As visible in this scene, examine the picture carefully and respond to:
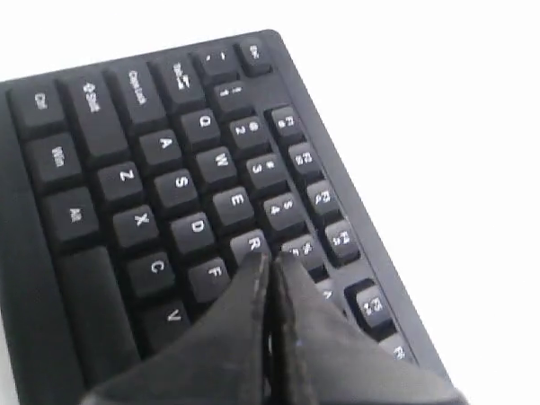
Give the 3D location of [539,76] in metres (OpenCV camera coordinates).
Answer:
(0.176, -0.083, 0.292)

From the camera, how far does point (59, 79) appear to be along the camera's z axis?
18.1cm

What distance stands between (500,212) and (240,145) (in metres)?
0.152

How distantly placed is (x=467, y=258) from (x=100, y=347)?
17.7 centimetres

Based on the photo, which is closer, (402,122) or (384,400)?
(384,400)

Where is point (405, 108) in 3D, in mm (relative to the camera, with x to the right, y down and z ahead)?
(77, -54, 251)

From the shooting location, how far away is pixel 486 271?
0.230 m

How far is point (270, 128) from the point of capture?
0.650ft

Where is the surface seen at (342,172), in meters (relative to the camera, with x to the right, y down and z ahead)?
(0.033, -0.013, 0.199)

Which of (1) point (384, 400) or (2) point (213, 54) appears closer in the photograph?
(1) point (384, 400)

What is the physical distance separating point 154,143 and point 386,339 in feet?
0.396

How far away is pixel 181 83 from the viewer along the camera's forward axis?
0.192m

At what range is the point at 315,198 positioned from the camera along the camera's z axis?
0.618 ft

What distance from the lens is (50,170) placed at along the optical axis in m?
0.167

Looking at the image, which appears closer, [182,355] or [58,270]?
[182,355]

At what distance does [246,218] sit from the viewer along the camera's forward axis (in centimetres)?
17.8

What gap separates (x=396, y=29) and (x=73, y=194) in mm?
211

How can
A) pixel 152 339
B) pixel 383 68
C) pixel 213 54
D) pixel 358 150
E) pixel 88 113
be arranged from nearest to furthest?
pixel 152 339 < pixel 88 113 < pixel 213 54 < pixel 358 150 < pixel 383 68

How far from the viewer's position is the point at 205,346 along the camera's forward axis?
0.233 feet

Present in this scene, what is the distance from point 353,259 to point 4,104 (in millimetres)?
154

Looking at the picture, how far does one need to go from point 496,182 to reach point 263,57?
148 mm

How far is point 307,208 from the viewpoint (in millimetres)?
189

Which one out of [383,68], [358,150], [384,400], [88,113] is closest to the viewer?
[384,400]
